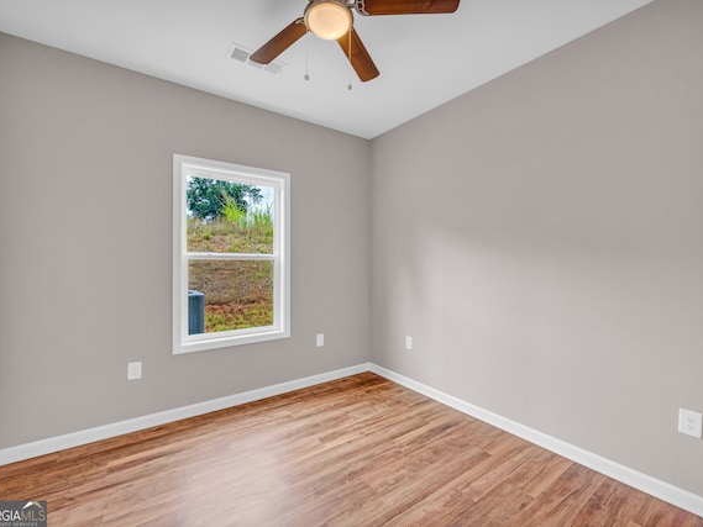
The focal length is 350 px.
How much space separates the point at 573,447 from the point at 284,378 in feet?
7.78

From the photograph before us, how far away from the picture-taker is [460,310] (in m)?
2.94

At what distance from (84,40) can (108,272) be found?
4.96 feet

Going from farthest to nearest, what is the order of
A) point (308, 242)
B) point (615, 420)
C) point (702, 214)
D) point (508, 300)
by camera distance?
point (308, 242)
point (508, 300)
point (615, 420)
point (702, 214)

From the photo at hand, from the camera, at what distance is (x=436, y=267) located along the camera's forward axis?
10.3ft

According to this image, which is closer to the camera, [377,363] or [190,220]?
[190,220]

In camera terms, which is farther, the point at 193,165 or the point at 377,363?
the point at 377,363

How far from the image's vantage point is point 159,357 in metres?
2.74

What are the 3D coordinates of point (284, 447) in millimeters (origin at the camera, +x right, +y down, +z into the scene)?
(-446, 1240, 2372)

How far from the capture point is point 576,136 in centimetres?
218

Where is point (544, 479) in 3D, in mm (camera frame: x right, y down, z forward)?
(1120, 1254, 1989)

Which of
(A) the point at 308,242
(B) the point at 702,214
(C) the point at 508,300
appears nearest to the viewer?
(B) the point at 702,214

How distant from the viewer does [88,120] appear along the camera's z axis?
97.5 inches

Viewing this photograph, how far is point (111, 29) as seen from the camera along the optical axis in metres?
2.19

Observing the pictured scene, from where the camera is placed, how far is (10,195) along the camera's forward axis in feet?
7.38

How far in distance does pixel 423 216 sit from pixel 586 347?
171cm

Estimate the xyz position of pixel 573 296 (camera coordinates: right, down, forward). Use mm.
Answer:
(1430, 214, 2196)

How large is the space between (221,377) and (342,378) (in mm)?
1247

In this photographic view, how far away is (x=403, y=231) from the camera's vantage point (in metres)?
3.53

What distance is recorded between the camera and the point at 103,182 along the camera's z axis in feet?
8.28

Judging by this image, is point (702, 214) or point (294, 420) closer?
point (702, 214)

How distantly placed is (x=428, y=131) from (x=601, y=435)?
269cm

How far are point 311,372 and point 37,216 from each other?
246cm
